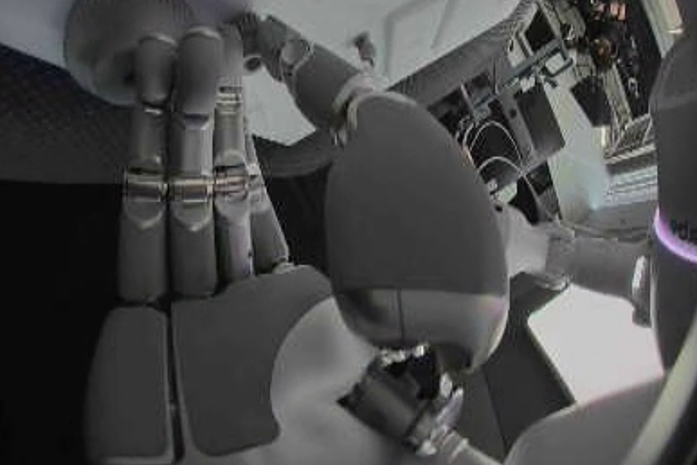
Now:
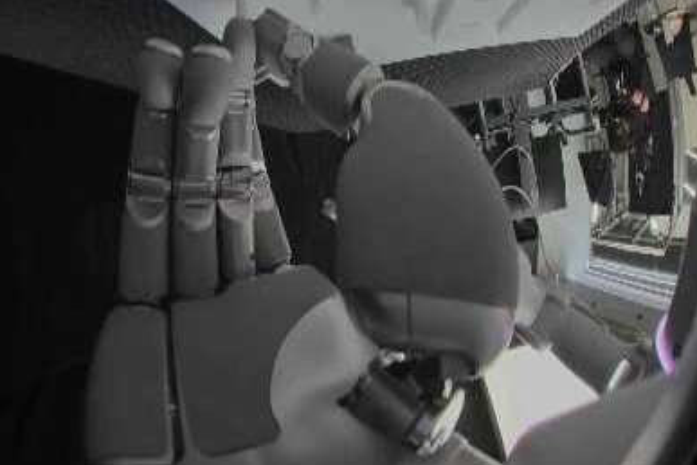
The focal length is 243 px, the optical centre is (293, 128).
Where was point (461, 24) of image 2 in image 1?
[404, 63]
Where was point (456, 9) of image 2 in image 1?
[396, 60]
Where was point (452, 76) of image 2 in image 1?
[419, 86]
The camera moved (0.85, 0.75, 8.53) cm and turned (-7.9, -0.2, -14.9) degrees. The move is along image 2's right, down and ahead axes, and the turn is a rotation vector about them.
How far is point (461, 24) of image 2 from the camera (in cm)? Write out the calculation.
Same point in image 1: (404, 63)
Lens distortion: too large to triangulate
Estimated depth ≈ 15.5 cm
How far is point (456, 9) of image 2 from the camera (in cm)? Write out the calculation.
Same point in image 1: (396, 60)
Lens distortion: too large to triangulate
Estimated depth ≈ 13.6 cm
